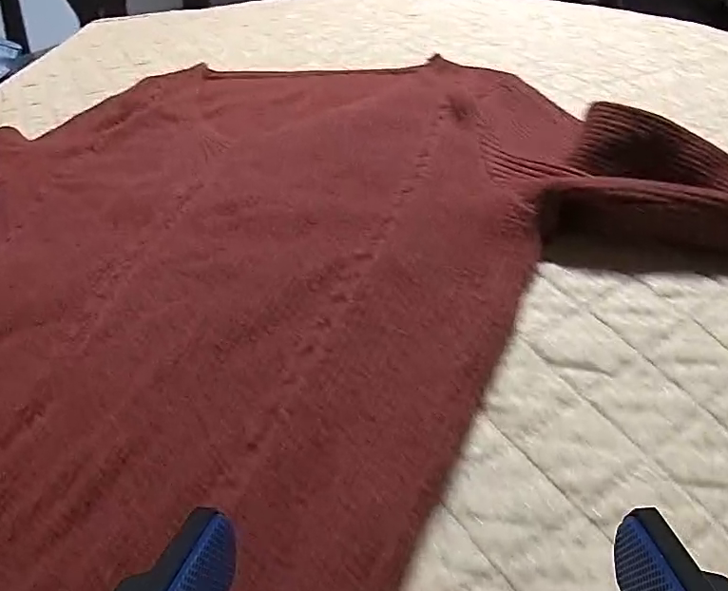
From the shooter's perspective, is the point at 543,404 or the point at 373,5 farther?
the point at 373,5

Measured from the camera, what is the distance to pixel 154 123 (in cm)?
38.2

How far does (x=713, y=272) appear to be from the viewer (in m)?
0.220

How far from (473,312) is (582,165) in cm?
9.9

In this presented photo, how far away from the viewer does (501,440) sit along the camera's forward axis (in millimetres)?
176

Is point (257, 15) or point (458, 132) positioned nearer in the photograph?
point (458, 132)

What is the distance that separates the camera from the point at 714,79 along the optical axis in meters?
0.388

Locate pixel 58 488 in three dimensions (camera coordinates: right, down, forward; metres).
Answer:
(-0.106, 0.062, 0.173)

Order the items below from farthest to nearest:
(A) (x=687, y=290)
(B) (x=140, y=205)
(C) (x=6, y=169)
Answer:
1. (C) (x=6, y=169)
2. (B) (x=140, y=205)
3. (A) (x=687, y=290)

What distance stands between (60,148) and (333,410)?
1.054 feet

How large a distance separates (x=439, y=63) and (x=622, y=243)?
20.8 centimetres

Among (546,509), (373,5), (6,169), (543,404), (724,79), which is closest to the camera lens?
(546,509)

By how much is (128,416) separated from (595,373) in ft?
0.537

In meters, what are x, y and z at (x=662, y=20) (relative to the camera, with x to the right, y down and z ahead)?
(0.302, -0.301, 0.511)

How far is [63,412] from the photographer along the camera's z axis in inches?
7.76

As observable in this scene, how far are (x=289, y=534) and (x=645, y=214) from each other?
0.597ft

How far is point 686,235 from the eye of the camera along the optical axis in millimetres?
223

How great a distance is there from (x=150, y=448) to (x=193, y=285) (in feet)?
0.264

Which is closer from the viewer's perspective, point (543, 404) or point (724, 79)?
point (543, 404)

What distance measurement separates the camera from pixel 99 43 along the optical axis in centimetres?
66.0

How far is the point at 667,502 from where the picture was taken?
0.493ft

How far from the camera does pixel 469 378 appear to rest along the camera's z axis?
0.188 meters

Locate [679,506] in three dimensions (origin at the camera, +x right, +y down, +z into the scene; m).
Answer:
(0.094, 0.062, 0.149)
